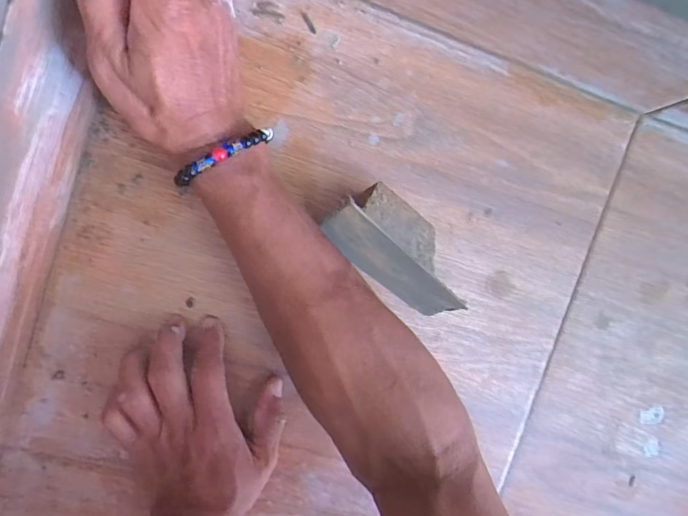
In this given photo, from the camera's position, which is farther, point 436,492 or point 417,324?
point 417,324

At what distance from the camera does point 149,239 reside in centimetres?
30.9

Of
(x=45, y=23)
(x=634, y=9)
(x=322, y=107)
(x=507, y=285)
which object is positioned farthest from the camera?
(x=507, y=285)

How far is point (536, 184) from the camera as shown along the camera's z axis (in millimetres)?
331

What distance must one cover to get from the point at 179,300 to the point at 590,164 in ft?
1.074

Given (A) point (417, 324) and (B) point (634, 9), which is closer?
(B) point (634, 9)

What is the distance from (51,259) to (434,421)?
0.270m

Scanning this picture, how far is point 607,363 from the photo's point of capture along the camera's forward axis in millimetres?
360

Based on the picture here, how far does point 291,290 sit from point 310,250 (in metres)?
0.027

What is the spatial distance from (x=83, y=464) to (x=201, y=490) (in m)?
0.100

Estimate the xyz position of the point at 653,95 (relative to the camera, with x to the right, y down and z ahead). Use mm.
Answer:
(225, -118, 316)

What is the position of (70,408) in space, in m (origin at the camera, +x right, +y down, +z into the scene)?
(-0.197, 0.108, 0.314)

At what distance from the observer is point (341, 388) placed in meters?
0.252

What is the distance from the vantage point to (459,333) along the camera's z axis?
0.344 metres

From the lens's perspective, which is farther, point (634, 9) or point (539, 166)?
point (539, 166)

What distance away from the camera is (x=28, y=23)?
0.684 ft

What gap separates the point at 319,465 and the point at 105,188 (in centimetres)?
26.0

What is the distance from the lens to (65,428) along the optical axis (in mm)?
314

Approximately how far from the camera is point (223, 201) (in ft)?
0.837

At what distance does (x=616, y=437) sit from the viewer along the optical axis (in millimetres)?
369

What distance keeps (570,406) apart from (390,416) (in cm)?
20.3

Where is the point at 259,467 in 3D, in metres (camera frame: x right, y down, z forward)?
(-0.059, 0.146, 0.304)

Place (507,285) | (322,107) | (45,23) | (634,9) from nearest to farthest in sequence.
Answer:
(45,23)
(634,9)
(322,107)
(507,285)
